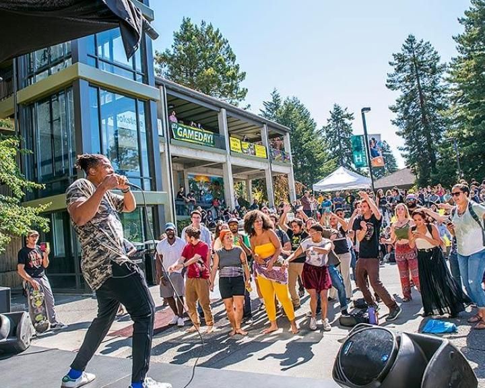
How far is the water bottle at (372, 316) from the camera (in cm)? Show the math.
Edges: (371, 306), (373, 324)
Physical size ~ 21.9 cm
Size in pixels = sqrt((373 - 371)**2 + (324 - 306)**2) = 18 px
Focal length ~ 380 px
Depth = focal length * physical size / size in pixels = 380 * 21.9 / 18 = 462.3 cm
